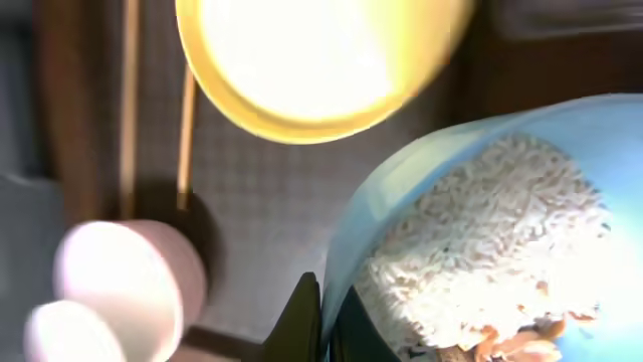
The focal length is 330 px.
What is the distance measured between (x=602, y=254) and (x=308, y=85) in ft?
0.567

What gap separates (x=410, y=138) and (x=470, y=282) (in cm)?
11.1

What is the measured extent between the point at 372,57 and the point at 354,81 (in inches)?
0.71

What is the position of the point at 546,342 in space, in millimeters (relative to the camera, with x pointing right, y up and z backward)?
(80, -57, -113)

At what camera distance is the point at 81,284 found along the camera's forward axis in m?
0.268

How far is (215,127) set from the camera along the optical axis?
24.8 cm

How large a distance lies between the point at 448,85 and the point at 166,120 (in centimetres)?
21.1

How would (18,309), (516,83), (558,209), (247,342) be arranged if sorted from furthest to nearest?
(18,309)
(247,342)
(516,83)
(558,209)

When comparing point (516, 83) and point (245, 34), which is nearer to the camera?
point (516, 83)

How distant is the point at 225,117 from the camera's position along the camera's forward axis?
24.3 centimetres

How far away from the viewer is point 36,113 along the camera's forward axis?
0.996ft

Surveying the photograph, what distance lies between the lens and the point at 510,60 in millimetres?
181

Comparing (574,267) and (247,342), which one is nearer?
(574,267)

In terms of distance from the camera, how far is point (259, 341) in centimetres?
26.6

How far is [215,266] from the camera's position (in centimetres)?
26.8

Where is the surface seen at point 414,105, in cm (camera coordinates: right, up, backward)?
(5.9, 4.6, -20.1)

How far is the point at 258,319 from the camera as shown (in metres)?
0.263

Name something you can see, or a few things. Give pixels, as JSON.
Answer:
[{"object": "blue bowl", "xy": [563, 131]}]
